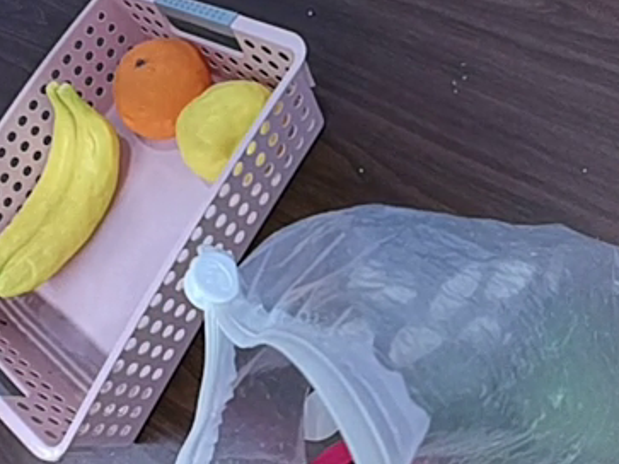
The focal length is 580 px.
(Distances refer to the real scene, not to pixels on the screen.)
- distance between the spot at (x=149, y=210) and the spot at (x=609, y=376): 0.331 metres.
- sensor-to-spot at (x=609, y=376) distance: 0.279 metres.
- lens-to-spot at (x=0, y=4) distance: 0.609 metres.
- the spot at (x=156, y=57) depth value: 0.392 metres.
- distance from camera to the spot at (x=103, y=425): 0.318 metres.
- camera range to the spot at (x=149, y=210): 0.425 metres.
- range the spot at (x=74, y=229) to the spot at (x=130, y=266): 0.052 metres.
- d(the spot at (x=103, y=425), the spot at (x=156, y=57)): 0.249 metres.
